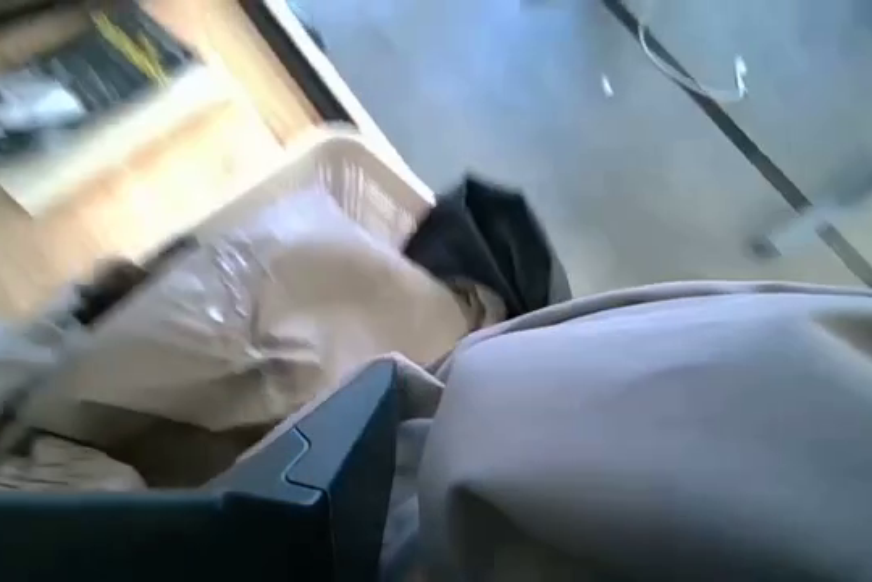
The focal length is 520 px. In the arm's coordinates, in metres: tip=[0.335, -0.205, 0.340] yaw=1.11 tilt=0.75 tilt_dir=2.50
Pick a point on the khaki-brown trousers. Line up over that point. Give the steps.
Khaki-brown trousers: at (675, 422)
Spot straight below the gripper: (363, 468)
Gap right in the picture ≈ 0.020 m
Gap up in the picture ≈ -0.013 m, after correcting for the viewing angle (in raw pixels, the point is above the landing spot)
Picture right, in the arm's axes = (cos(yaw), sin(yaw)) = (cos(1.11), sin(1.11)) = (0.445, 0.896)
Picture up, in the arm's axes = (-sin(yaw), cos(yaw)) = (-0.896, 0.445)
Move = gap right · picture right + gap up · picture up = 0.020 · (0.445, 0.896) + (-0.013) · (-0.896, 0.445) = (0.021, 0.012) m
New position = tip + move = (0.335, -0.205) + (0.021, 0.012) = (0.356, -0.193) m
Distance to move = √(0.021² + 0.012²) = 0.024 m
Already lined up (within 0.02 m)? 0.024 ≥ 0.02, so no
